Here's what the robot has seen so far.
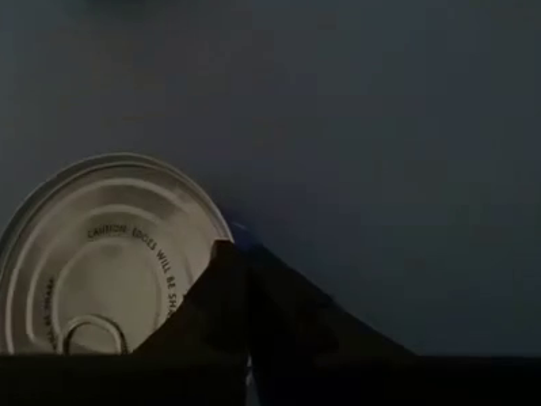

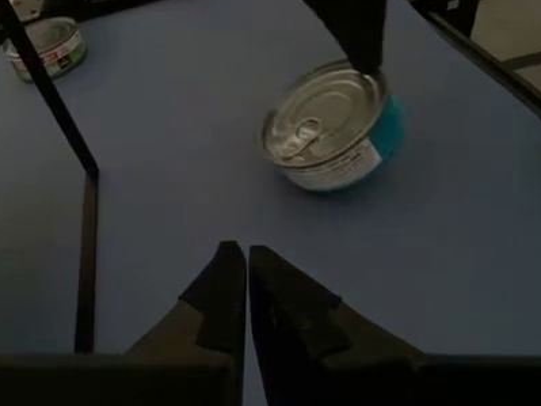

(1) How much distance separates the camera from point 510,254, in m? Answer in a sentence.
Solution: The picture puts point 510,254 at a depth of 0.257 metres.
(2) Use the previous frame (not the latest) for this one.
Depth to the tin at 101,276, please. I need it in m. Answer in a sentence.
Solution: The distance between the lens and the tin at 101,276 is 0.129 metres.
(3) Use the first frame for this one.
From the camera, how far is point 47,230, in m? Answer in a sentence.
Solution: The distance between the lens and point 47,230 is 0.132 metres.
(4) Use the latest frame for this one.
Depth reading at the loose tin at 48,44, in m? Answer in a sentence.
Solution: The camera is separated from the loose tin at 48,44 by 0.441 metres.
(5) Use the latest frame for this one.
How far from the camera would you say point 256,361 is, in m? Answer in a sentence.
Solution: The z-distance from the camera to point 256,361 is 0.227 metres.
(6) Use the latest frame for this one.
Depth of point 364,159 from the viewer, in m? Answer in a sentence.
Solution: The depth at point 364,159 is 0.264 metres.
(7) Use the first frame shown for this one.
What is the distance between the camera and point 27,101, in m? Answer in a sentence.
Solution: Point 27,101 sits 0.184 metres from the camera.
